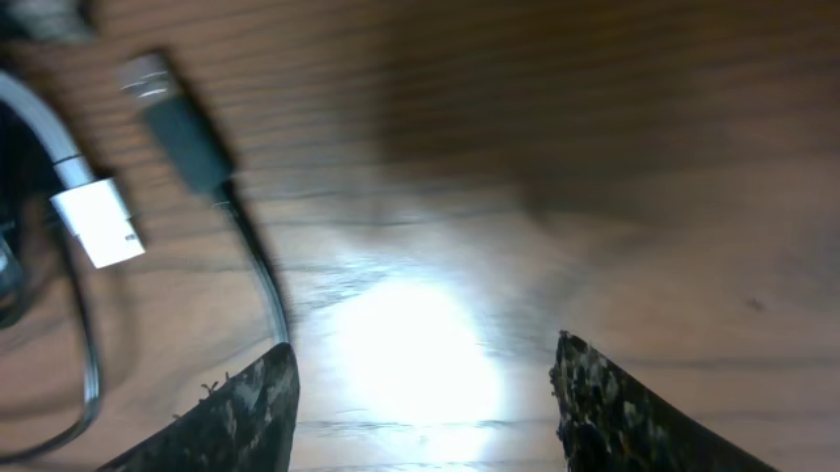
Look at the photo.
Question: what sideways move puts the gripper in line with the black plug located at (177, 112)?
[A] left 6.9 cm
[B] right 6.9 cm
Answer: A

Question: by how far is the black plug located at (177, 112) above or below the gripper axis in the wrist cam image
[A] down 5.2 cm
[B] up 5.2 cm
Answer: B

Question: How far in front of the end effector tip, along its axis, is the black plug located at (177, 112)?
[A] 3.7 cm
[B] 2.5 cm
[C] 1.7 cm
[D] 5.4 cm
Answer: D

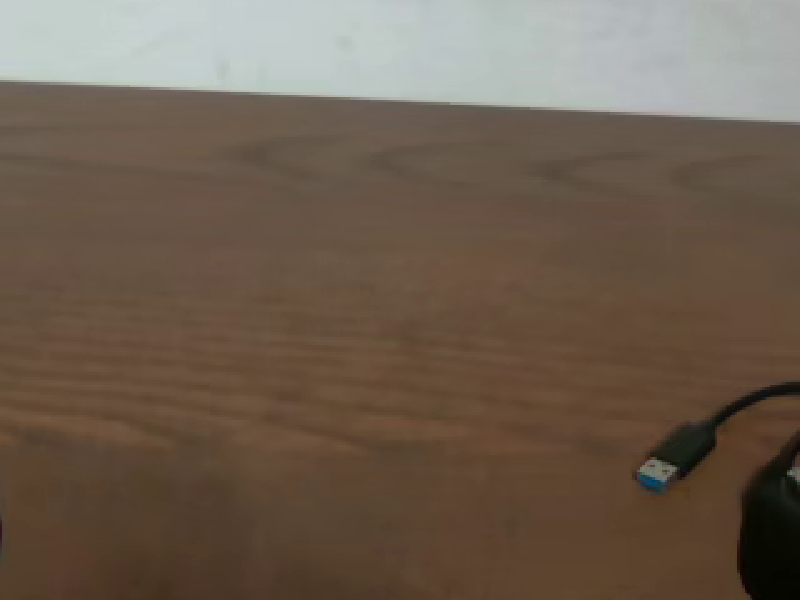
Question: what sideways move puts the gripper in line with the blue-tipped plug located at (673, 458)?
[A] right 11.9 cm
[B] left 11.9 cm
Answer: A

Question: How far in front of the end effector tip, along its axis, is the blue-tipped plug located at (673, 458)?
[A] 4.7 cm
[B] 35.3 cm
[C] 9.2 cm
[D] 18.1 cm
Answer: D

